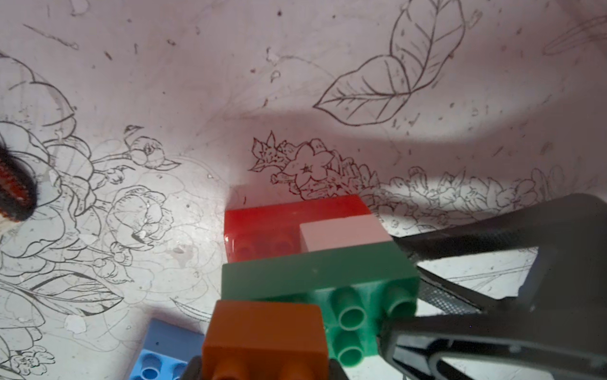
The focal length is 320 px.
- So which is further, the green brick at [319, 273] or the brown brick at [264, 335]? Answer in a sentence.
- Out of the green brick at [319, 273] and the brown brick at [264, 335], the one further from the camera is the green brick.
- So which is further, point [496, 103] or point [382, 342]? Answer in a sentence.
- Out of point [496, 103] and point [382, 342], the one further from the camera is point [496, 103].
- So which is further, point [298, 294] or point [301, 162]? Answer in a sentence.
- Out of point [298, 294] and point [301, 162], the one further from the camera is point [301, 162].
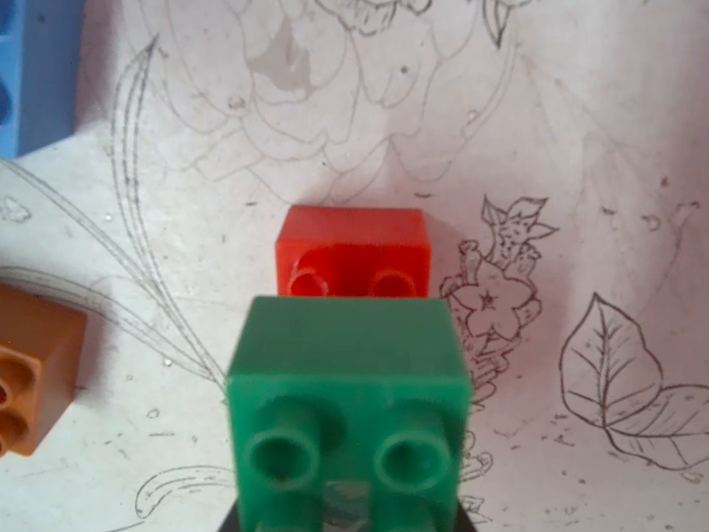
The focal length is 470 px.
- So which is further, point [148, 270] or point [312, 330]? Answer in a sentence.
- Out of point [148, 270] and point [312, 330], the one further from the camera is point [148, 270].
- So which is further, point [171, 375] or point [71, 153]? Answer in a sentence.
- Out of point [171, 375] and point [71, 153], the one further from the camera is point [171, 375].
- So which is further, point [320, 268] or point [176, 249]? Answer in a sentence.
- Out of point [320, 268] and point [176, 249], the one further from the camera is point [176, 249].
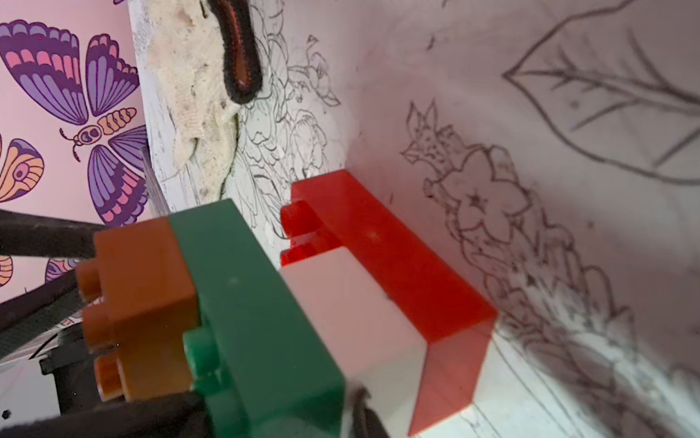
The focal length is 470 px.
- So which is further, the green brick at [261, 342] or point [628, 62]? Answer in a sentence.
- Out of the green brick at [261, 342] and point [628, 62], the one further from the camera is the green brick at [261, 342].
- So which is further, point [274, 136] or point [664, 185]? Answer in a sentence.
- Out of point [274, 136] and point [664, 185], the one further from the camera is point [274, 136].
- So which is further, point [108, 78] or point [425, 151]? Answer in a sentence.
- Out of point [108, 78] and point [425, 151], the one further from the camera is point [108, 78].
